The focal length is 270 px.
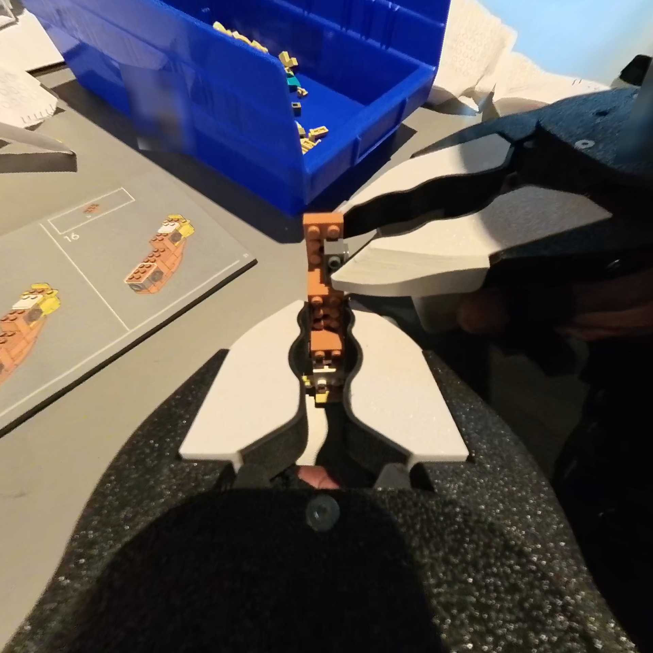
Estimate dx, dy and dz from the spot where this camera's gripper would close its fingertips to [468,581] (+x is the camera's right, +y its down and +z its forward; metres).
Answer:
(0.022, 0.049, -0.101)

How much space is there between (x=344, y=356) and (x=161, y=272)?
0.466ft

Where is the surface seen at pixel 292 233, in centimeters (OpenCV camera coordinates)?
(-2.7, -7.4, 21.8)

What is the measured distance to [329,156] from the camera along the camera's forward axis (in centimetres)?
18.4

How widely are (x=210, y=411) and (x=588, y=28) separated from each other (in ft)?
3.178

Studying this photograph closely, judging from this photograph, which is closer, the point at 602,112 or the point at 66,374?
the point at 602,112

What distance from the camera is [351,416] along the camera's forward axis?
0.234 ft

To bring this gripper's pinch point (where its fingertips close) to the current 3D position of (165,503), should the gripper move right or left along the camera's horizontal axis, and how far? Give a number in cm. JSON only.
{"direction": "left", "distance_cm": 3.1}

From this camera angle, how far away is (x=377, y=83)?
282 millimetres

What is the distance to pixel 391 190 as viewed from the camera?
0.389 ft

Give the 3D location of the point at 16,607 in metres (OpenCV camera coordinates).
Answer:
(-0.129, 0.117, 0.114)

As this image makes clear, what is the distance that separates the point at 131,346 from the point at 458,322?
184mm

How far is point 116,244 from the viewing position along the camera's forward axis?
193 mm

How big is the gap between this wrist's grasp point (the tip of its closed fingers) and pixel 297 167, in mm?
97

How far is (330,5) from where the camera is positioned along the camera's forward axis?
0.865 ft

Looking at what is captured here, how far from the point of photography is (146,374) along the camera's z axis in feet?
0.527

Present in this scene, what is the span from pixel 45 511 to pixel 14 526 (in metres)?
0.012

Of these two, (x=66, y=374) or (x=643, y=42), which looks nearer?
(x=66, y=374)

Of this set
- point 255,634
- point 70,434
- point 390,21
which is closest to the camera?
point 255,634

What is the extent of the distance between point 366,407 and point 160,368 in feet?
0.464

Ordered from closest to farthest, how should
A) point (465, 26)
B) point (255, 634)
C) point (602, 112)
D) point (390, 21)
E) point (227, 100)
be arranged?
point (255, 634) → point (602, 112) → point (227, 100) → point (390, 21) → point (465, 26)

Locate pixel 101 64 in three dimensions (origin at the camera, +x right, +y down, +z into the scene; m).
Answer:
(-0.179, -0.208, 0.218)

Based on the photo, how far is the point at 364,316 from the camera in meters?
0.112

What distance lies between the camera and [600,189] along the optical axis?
98 mm

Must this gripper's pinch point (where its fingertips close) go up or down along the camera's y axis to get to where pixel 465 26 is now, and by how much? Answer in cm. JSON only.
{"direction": "up", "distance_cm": 31.4}

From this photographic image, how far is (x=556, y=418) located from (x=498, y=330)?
0.107 metres

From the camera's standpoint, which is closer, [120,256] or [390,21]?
[120,256]
